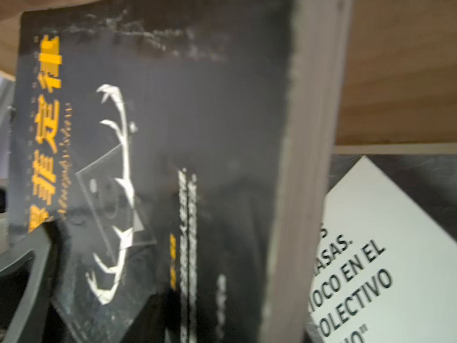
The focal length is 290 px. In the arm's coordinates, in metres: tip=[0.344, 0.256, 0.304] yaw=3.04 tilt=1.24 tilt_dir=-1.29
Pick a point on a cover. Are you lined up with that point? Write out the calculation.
Cover: pixel (176, 119)
Going straight down, the gripper lands at: (211, 310)
Offset right in the picture ~ 0.026 m (measured in the arm's xy plane; from this camera angle, the point appears left of the landing spot)
Offset up in the picture ~ 0.038 m
Picture right, in the arm's axes = (cos(yaw), sin(yaw)) = (cos(3.04), sin(3.04)) = (-0.995, 0.101)
Picture up, in the arm's axes = (-sin(yaw), cos(yaw)) = (-0.101, -0.995)
Move = offset right * picture right + offset up * picture up = 0.026 * (-0.995, 0.101) + 0.038 * (-0.101, -0.995) = (-0.030, -0.035) m
New position = tip + move = (0.344, 0.256) + (-0.030, -0.035) = (0.314, 0.221) m
Distance to move = sqrt((-0.030)**2 + (-0.035)**2) = 0.046 m
Lined up (within 0.02 m)? 0.046 >= 0.02, so no
